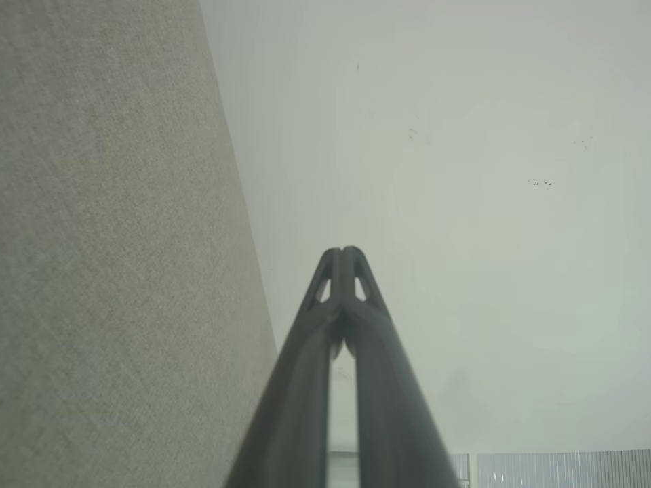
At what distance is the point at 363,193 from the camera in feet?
2.008

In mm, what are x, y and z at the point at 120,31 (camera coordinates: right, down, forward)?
(-118, -123, 195)

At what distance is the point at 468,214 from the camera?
619 millimetres

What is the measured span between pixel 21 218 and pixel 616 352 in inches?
42.87

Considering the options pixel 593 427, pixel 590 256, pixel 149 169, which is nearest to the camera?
pixel 149 169

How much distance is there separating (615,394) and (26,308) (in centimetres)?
120.5

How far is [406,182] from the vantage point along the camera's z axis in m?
0.593

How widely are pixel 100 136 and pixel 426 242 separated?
583 mm

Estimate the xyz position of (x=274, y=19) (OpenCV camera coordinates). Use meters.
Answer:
(-0.073, -0.319, 0.468)

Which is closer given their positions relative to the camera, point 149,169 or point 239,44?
point 149,169

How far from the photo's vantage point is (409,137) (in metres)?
0.546

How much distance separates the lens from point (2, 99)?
0.134m

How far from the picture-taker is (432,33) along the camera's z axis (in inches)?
17.92

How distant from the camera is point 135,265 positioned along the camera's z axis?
210 mm

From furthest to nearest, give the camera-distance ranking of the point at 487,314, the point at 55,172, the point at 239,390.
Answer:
the point at 487,314
the point at 239,390
the point at 55,172

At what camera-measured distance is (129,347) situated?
20.7 centimetres

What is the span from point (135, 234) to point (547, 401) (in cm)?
108.5

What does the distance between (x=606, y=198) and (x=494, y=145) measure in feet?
0.850

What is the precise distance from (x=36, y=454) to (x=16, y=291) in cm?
7.4

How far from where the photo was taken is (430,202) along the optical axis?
0.612 meters

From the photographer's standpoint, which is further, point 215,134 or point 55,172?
point 215,134

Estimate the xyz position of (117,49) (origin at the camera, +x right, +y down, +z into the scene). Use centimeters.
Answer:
(-11.8, -11.1, 19.2)

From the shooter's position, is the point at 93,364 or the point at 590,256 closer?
the point at 93,364
